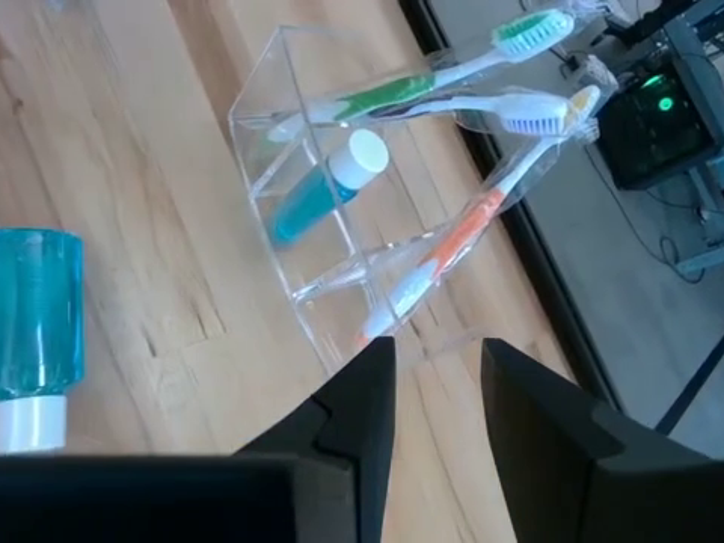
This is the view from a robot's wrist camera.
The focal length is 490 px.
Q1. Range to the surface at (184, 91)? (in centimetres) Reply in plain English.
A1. The distance between the lens and the surface at (184, 91) is 29.8 cm.

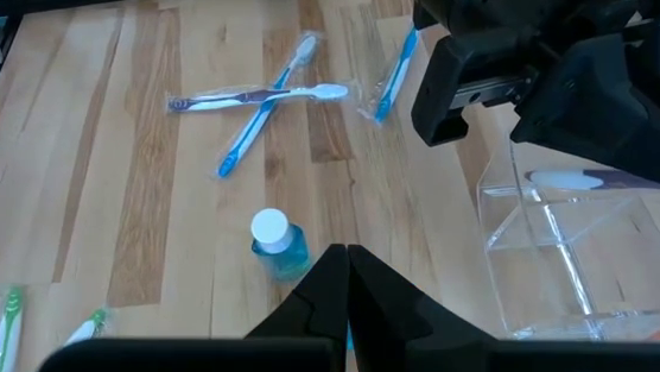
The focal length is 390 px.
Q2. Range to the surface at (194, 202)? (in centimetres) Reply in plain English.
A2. The distance between the lens and the surface at (194, 202) is 34.0 cm.

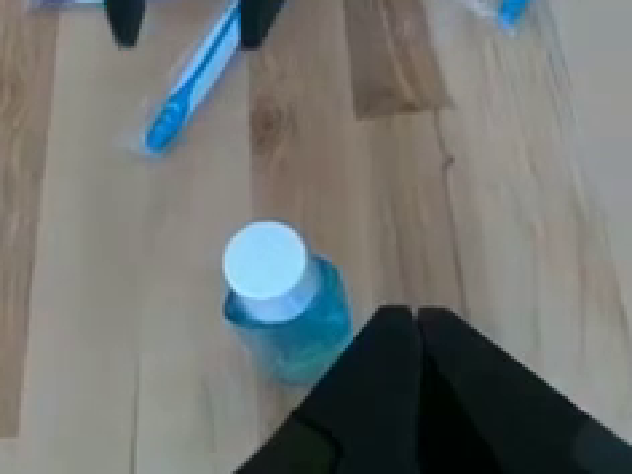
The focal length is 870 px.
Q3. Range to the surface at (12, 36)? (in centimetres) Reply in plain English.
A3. The distance between the lens and the surface at (12, 36) is 39.3 cm.

